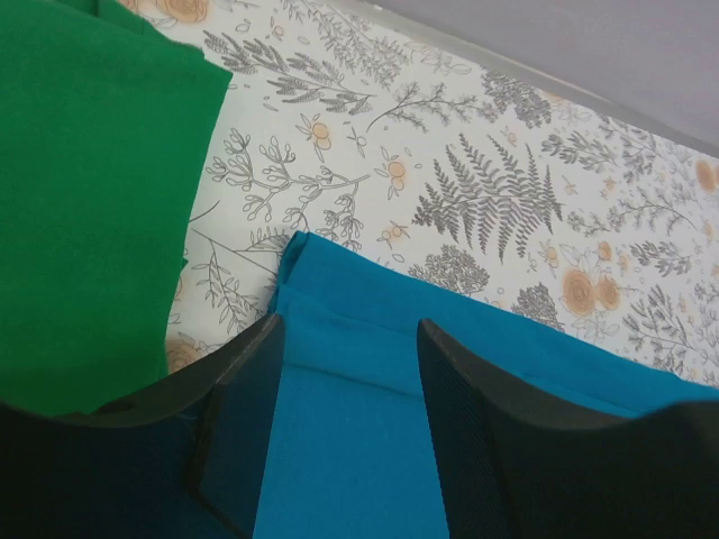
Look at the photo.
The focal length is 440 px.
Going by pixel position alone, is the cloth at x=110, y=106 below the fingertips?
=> no
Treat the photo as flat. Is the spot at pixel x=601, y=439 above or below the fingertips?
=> below
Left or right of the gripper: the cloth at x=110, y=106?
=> left
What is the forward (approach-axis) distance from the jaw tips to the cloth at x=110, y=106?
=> about 104 mm
